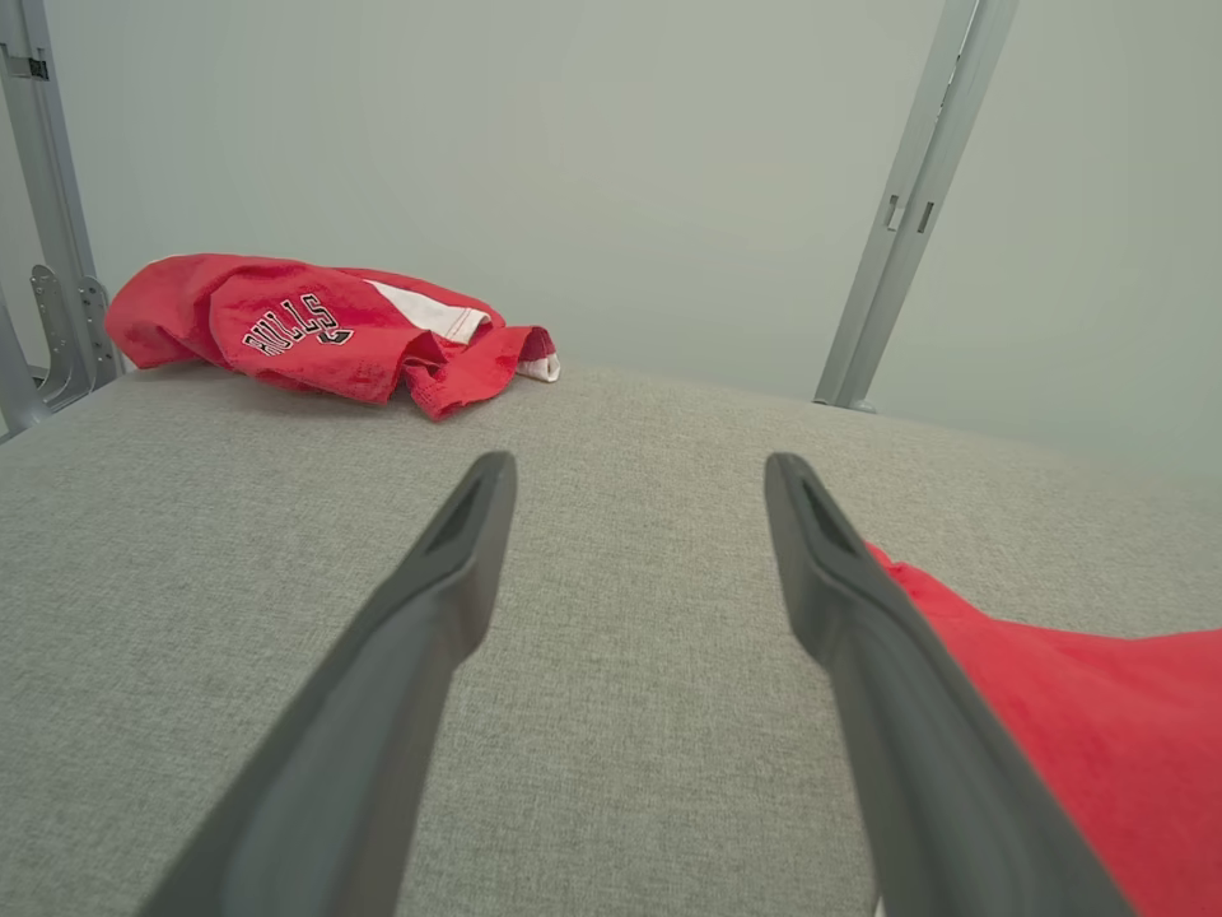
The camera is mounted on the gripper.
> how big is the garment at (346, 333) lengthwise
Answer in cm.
around 27.0 cm
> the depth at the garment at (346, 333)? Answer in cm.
around 34.9 cm
